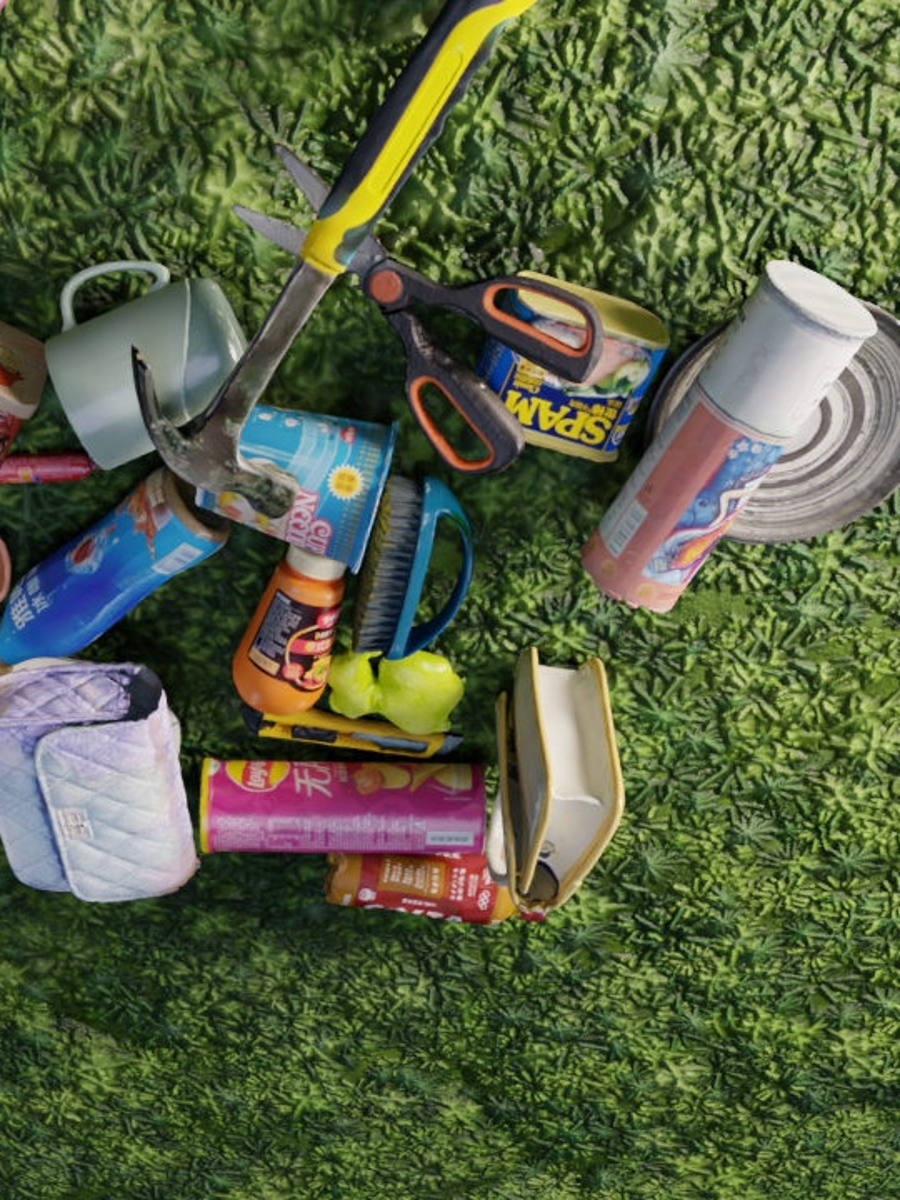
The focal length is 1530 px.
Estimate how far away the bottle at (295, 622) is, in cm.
103.6
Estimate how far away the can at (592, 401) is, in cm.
91.3
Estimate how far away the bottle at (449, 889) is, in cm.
120.2
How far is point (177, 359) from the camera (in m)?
0.858
